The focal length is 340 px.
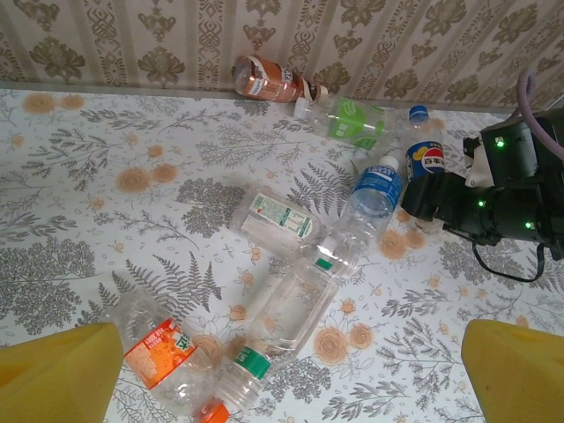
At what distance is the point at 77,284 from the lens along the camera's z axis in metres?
0.378

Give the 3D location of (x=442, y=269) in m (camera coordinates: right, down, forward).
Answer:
(0.228, 0.083, 0.494)

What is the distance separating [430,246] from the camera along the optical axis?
0.508m

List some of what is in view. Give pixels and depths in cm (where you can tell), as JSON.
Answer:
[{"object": "back wall", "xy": [397, 48], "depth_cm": 56.7}, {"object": "blue-label water bottle", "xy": [374, 189]}, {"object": "orange-label bottle", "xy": [163, 352], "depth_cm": 31.7}, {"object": "clear green-banded bottle", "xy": [282, 317]}]

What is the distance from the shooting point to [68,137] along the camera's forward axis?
46.0 cm

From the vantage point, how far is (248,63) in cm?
50.6

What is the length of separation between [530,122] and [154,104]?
0.476m

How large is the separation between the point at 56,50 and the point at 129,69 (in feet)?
0.311

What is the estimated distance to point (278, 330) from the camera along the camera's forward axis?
0.403m

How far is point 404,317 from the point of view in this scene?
0.445 metres

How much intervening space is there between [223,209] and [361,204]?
186 mm

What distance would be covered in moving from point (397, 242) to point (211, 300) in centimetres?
27.5

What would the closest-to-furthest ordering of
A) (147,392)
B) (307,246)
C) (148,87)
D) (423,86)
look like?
(147,392) < (307,246) < (148,87) < (423,86)

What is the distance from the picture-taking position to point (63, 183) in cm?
42.8

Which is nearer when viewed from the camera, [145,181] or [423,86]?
[145,181]

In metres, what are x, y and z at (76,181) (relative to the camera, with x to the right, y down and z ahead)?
(-0.266, -0.038, 0.433)

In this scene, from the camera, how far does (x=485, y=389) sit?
0.084 m

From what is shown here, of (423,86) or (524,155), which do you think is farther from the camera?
(423,86)
